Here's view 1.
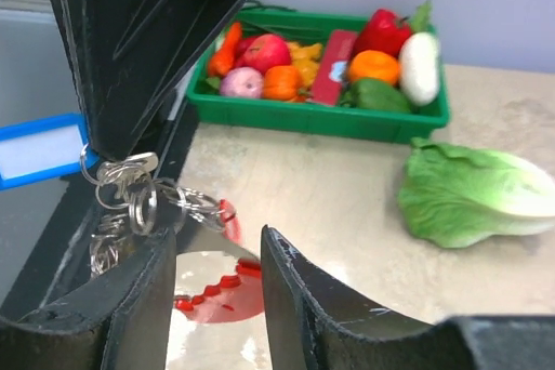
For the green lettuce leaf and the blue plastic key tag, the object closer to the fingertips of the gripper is the blue plastic key tag.
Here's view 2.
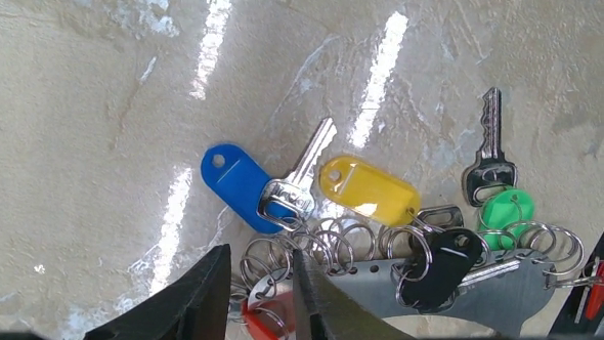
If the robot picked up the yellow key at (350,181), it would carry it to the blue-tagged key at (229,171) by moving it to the left in the frame.
